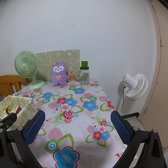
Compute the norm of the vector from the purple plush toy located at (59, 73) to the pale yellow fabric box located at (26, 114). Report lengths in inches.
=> about 17.3 inches
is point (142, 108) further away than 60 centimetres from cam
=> yes
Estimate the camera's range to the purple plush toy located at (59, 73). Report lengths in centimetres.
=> about 62.2 centimetres
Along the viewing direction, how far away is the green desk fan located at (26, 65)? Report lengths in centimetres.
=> about 45.6 centimetres
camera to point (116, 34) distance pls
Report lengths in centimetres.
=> about 63.6 centimetres
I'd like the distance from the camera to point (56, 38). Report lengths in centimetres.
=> about 60.7 centimetres
